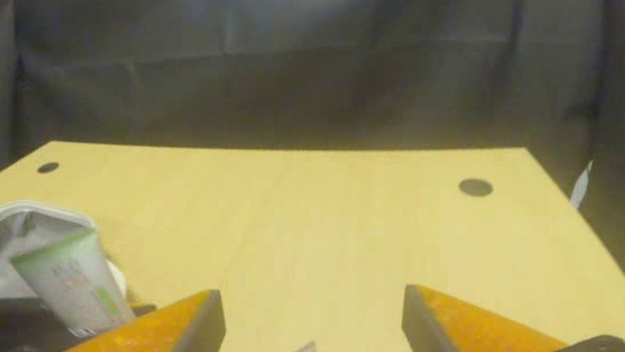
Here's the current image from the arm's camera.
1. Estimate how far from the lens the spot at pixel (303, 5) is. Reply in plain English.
I'd estimate 65.5 cm.
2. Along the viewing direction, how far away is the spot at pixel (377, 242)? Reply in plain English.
Estimated at 43.0 cm.
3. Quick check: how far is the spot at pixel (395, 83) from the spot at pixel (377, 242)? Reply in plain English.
Straight line: 41.3 cm.
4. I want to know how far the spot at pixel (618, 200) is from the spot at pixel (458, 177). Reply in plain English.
approx 39.4 cm
